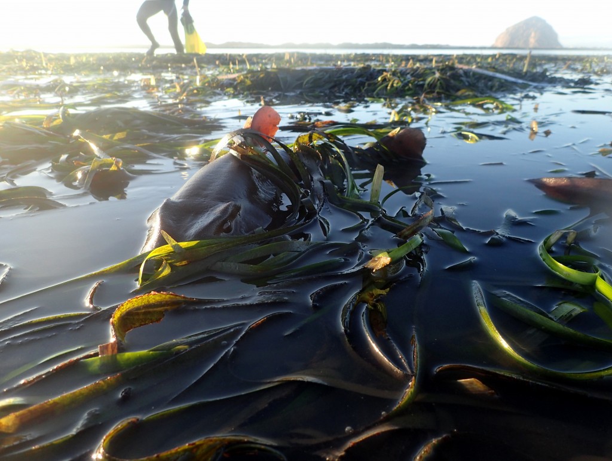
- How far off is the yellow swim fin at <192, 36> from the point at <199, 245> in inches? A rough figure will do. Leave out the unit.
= 191
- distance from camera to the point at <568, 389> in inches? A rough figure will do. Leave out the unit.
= 14
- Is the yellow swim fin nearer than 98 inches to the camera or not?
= no
